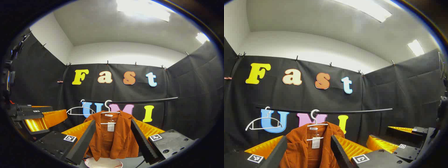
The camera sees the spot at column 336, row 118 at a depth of 1034 mm.
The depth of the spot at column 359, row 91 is 1326 mm.
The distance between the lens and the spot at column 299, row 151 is 329 mm.
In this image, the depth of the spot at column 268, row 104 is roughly 758 mm.
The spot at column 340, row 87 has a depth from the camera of 1263 mm.
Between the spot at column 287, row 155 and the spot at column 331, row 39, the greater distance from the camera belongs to the spot at column 331, row 39.
